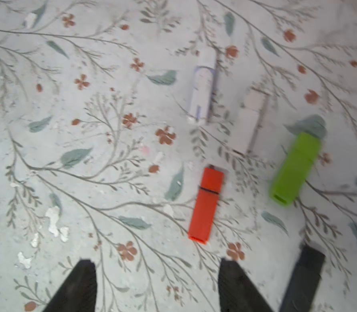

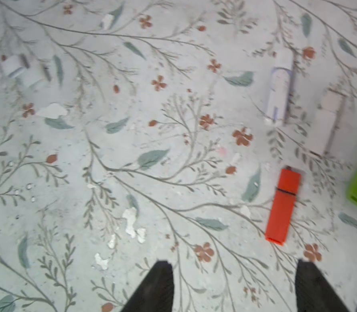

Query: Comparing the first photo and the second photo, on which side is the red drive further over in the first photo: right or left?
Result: left
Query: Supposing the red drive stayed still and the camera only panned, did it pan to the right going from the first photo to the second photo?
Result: no
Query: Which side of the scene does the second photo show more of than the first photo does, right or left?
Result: left
